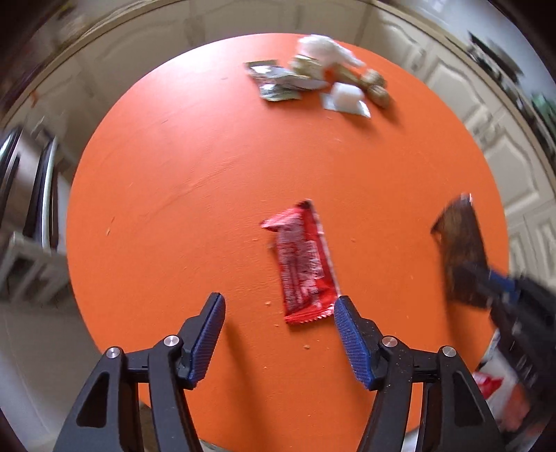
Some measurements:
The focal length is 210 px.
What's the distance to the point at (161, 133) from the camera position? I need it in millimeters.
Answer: ~166 millimeters
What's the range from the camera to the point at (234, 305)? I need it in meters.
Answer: ~0.127 meters
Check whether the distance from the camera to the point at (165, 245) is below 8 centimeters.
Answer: no
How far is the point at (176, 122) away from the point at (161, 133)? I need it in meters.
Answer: ~0.019 meters
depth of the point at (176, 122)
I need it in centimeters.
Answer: ~17.1 centimeters
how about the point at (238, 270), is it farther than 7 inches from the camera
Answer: no
